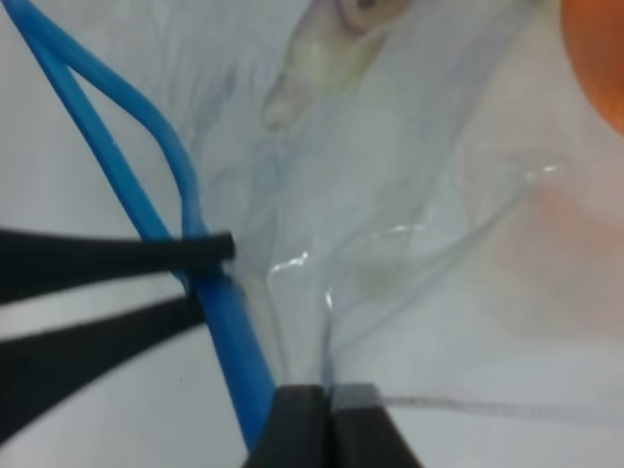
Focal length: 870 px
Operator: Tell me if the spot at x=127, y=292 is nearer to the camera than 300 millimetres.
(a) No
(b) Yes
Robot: a
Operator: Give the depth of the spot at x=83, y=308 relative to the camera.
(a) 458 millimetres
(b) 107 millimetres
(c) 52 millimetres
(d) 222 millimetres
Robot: a
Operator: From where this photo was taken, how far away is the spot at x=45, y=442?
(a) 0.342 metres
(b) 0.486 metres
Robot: b
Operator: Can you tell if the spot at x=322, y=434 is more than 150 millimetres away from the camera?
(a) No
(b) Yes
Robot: a
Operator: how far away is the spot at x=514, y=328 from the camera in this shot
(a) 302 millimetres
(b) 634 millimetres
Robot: a
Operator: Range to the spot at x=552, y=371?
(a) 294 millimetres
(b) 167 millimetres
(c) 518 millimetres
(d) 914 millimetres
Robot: a
